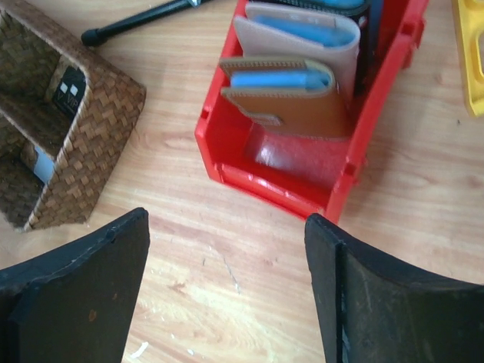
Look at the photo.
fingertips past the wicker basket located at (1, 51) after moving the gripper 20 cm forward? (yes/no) no
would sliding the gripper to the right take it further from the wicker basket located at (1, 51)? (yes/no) yes
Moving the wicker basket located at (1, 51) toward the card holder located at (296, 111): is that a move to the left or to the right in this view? right
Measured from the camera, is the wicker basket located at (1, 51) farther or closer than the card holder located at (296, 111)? farther
